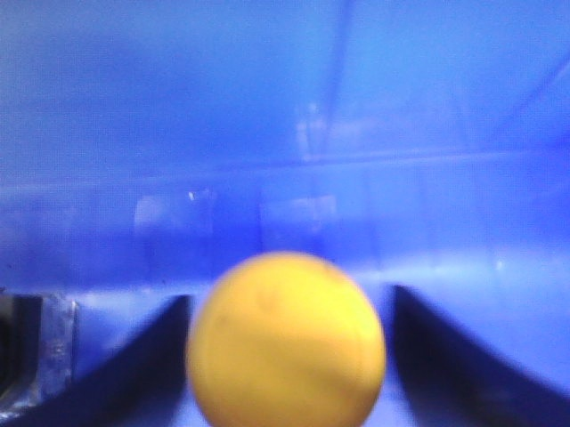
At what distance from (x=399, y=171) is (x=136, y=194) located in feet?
0.361

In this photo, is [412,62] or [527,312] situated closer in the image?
[412,62]

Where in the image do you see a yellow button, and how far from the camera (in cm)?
[287, 343], 8.8 cm

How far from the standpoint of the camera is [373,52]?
0.379 feet

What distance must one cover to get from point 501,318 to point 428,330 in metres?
0.097

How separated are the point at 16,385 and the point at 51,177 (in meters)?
0.080

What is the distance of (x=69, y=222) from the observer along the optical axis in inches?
7.06

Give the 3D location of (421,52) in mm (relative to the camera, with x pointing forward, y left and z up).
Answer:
(118, -37, 40)

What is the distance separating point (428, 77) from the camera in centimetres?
12.9

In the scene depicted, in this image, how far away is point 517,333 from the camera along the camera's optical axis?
0.543ft

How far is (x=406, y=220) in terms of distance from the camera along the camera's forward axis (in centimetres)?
17.9

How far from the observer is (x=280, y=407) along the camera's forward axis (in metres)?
0.086

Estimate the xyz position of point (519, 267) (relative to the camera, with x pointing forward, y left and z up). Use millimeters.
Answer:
(173, -93, -25)

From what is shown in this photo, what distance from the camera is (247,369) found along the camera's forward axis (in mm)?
87

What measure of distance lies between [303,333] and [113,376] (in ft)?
0.117

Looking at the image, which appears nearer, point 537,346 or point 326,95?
point 326,95

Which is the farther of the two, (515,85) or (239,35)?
(515,85)

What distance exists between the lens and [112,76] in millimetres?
116
